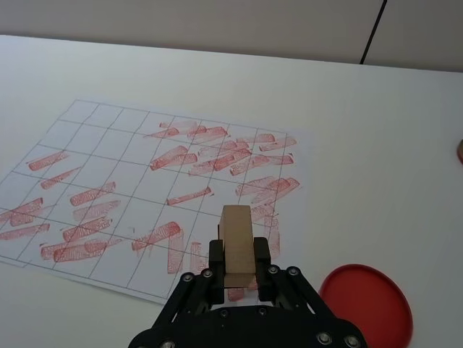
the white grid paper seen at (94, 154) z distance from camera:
12 inches
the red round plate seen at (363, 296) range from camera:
9 inches
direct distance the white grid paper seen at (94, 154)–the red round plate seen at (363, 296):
11 inches
